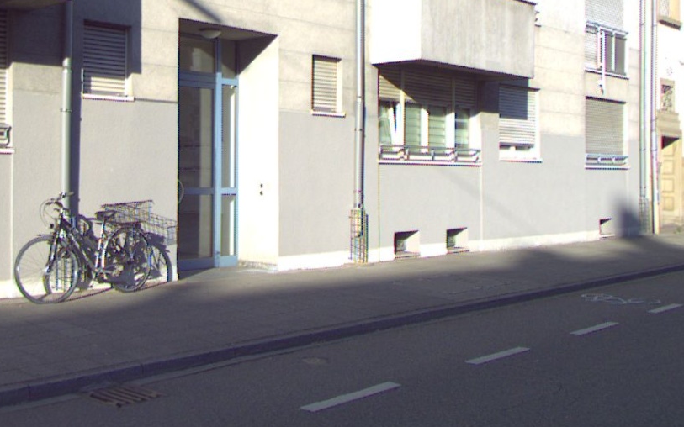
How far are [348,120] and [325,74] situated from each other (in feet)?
2.59

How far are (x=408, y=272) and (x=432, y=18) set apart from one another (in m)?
3.71

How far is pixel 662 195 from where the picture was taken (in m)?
22.3

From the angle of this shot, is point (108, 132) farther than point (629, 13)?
No

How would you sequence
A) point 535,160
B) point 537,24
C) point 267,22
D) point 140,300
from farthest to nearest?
point 535,160 > point 537,24 > point 267,22 > point 140,300

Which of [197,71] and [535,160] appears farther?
[535,160]

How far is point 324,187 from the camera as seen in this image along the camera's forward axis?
1234 cm

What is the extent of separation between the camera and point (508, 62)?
14.6 metres

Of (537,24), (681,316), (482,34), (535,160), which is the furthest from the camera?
(535,160)

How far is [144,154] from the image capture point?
31.6 ft

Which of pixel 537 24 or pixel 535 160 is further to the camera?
pixel 535 160

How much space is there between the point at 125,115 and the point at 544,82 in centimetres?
1041

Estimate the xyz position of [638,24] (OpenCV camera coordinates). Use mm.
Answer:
(6676, -4263, 21174)

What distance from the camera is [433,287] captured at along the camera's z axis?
10801 millimetres

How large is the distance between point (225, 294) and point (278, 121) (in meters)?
3.24

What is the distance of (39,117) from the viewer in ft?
27.8

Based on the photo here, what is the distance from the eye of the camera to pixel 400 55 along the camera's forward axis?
1291 centimetres

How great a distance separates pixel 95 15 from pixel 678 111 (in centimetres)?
1849

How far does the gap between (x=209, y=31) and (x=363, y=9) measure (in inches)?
116

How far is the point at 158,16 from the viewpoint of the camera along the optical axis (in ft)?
31.9

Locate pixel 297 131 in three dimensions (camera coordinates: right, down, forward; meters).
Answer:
(-0.64, -1.10, 11.81)

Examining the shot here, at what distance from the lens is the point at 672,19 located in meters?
23.4

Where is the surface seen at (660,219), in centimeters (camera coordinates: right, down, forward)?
(741, 10, 2238)
